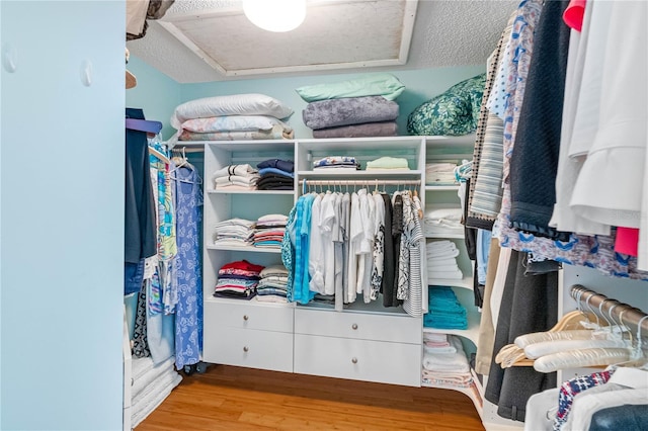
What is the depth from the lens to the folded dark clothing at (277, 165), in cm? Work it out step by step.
Opposite edges: (257, 164), (294, 168)
Actual size across the line of sight ≈ 26.2 cm
Size in the image = sqrt((294 - 257)^2 + (168 - 164)^2) = 37 px
Focal length ≈ 310 px
Distance from the camera = focal length * actual size / size in the image = 310 * 26.2 / 37 = 219.5 cm
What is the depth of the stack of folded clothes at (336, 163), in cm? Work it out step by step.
Opposite edges: (313, 163), (358, 163)
Actual size across the line of sight ≈ 30.5 cm
Size in the image = 358 - 313 = 45 px
Distance from the camera = focal length * actual size / size in the image = 310 * 30.5 / 45 = 210.1 cm
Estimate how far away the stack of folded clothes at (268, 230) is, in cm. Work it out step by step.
Opposite edges: (254, 231), (285, 231)
Actual size across the line of sight ≈ 22.5 cm
Size in the image = 285 - 254 = 31 px
Distance from the camera = focal length * actual size / size in the image = 310 * 22.5 / 31 = 225.0 cm
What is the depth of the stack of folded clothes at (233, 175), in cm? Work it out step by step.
Opposite edges: (213, 176), (259, 176)
Actual size across the line of sight ≈ 33.5 cm
Size in the image = 259 - 213 = 46 px
Distance from the camera = focal length * actual size / size in the image = 310 * 33.5 / 46 = 225.8 cm
